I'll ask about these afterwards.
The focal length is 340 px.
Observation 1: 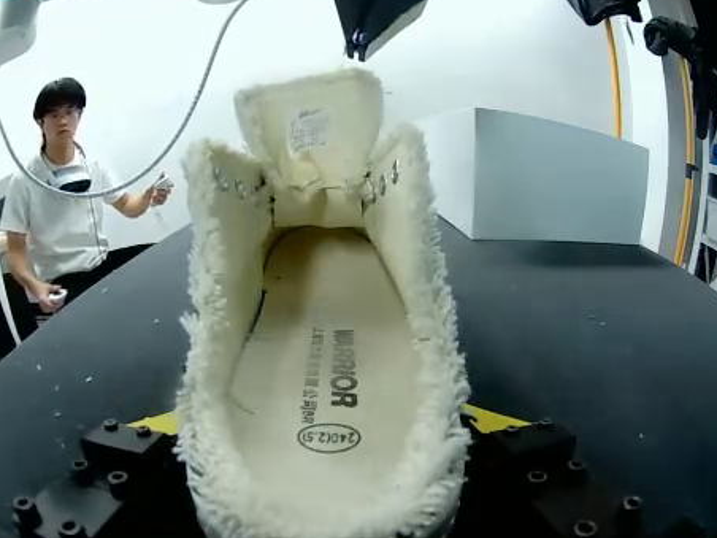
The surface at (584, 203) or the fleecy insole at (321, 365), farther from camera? I think the surface at (584, 203).
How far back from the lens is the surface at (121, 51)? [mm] It's 1141 millimeters away.
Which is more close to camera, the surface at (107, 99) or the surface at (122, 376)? The surface at (122, 376) is closest.
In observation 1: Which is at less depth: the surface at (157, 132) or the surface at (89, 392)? The surface at (89, 392) is nearer the lens.
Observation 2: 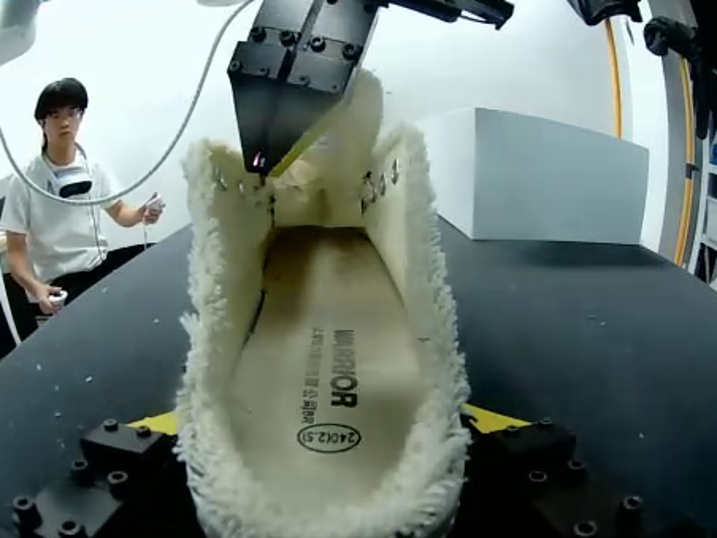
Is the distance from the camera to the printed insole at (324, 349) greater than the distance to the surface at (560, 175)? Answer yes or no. No.
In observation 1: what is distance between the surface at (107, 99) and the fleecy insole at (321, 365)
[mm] They're about 1955 millimeters apart.
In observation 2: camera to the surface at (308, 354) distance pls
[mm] Close to 121 millimeters.
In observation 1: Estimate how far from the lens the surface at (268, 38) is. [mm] 1289 millimeters.
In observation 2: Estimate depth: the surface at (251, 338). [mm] The surface at (251, 338) sits about 131 millimeters away.
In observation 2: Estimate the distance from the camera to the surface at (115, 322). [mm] That's 186 millimeters.
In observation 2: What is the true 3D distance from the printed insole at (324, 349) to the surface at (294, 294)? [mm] Estimated: 43 millimeters.
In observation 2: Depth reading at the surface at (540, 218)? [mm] That's 339 millimeters.
